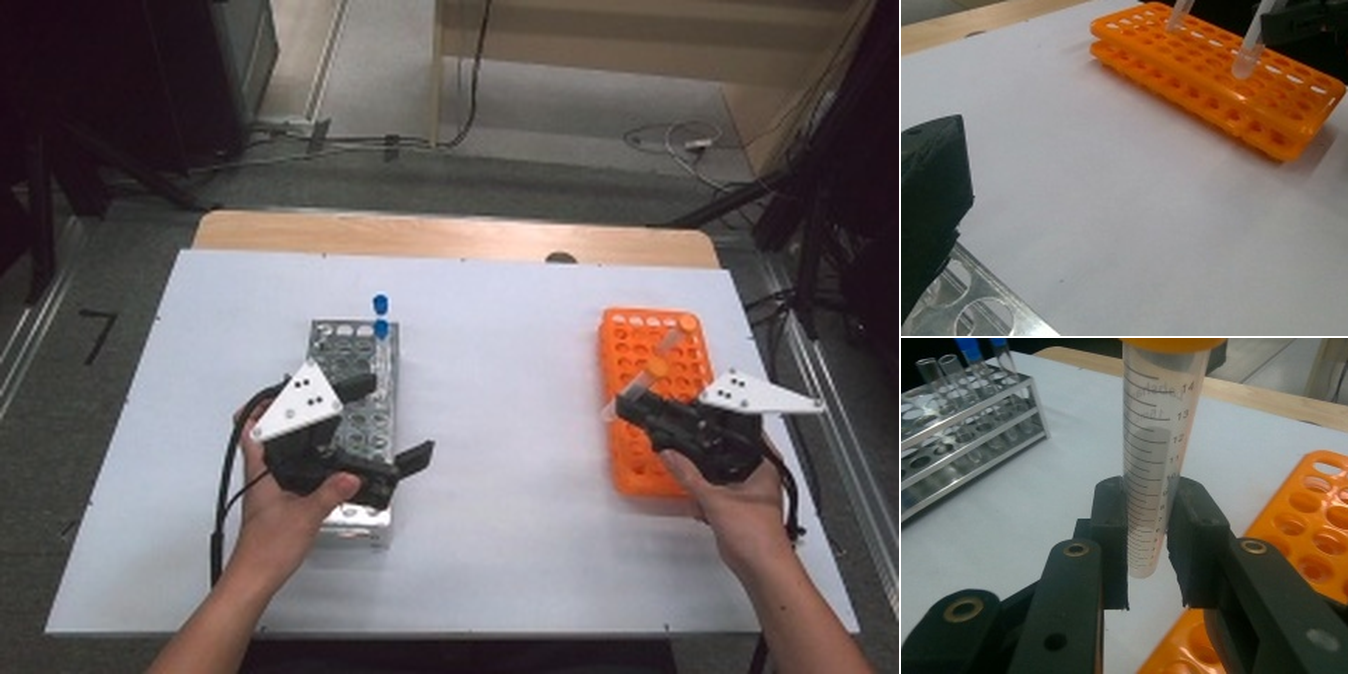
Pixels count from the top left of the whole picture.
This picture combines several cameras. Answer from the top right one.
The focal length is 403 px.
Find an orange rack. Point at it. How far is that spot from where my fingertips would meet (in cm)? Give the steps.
Where the fingertips would meet: at (1159, 128), depth ≈ 11.2 cm
Orange rack: at (1214, 70), depth ≈ 37.3 cm
Ahead = object depth - fingertip depth = 37.3 - 11.2 = 26.1 cm
Right of the fingertips ≈ 7.4 cm
Down from the fingertips ≈ -4.9 cm
Total distance = √(ahead² + right² + down²) = √(26.1² + 7.4² + (-4.9)²) = 27.6 cm
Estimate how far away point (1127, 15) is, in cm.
45.1
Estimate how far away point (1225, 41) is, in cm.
43.2
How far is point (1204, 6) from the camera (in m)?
1.219
